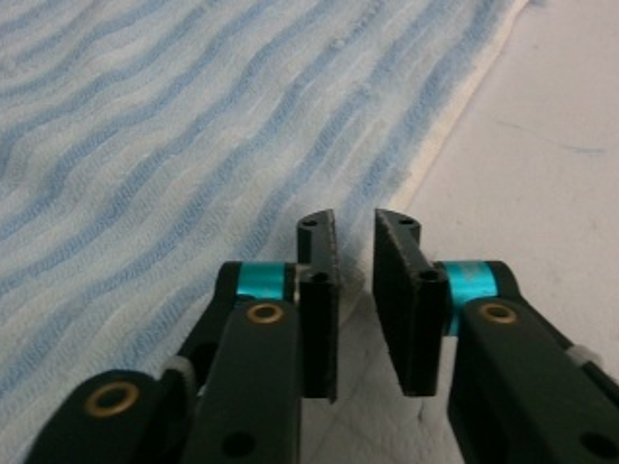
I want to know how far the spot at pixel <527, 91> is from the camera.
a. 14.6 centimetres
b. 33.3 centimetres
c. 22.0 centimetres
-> a
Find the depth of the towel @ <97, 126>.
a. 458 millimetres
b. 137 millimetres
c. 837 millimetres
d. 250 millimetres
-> b
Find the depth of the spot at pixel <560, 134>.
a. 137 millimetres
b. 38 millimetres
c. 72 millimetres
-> a
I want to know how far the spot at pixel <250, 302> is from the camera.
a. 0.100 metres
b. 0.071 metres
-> b
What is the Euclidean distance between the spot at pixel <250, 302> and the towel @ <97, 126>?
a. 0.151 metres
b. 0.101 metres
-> b
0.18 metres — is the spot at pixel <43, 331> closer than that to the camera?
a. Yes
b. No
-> a
